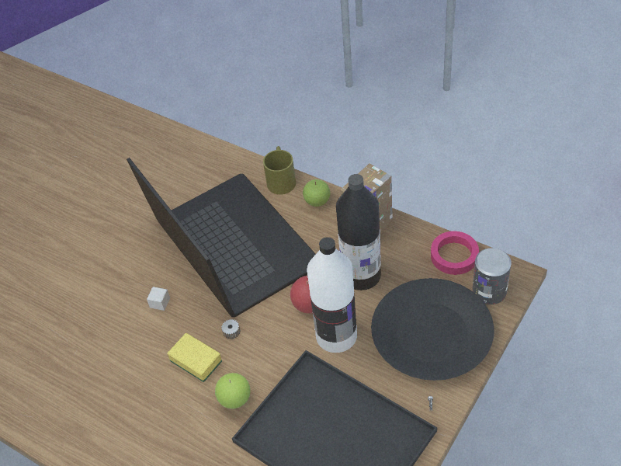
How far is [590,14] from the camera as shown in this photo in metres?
3.739

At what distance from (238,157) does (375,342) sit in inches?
26.23

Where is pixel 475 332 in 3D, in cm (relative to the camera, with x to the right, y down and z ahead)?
(34.5, 20.7, 189.7)

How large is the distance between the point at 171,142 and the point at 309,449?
94.7 centimetres

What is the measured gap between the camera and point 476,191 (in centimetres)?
317.1

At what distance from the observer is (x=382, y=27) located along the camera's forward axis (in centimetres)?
379.1

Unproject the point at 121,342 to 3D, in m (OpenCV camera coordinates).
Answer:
(-0.409, 0.237, 1.961)

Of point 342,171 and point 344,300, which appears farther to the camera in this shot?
point 342,171

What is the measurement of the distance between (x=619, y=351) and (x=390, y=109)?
1.279 meters

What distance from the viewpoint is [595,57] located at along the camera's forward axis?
3569mm

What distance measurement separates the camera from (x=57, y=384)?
1906 mm

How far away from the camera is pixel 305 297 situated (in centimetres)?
191.8

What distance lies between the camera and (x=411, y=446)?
5.745 feet

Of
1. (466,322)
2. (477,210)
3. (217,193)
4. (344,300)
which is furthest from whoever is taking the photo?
(477,210)

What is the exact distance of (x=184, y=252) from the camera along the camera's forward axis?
6.733 feet

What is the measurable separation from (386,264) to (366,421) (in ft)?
1.295

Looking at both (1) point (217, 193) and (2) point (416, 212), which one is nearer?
(1) point (217, 193)
